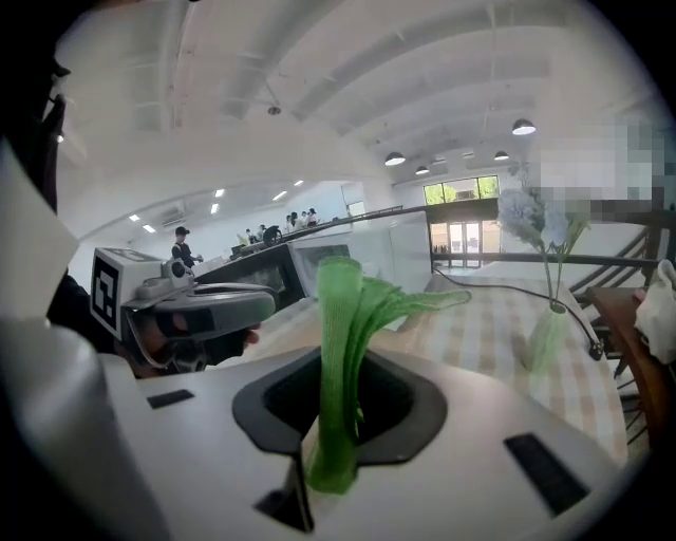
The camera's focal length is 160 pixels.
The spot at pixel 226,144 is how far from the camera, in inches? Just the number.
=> 76.7
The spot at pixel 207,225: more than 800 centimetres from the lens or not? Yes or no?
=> no
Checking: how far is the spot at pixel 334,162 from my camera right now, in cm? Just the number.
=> 365.4
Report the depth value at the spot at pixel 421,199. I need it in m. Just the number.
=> 5.857
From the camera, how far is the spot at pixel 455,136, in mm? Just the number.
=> 3465
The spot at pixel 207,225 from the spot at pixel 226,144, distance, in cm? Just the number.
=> 214.3
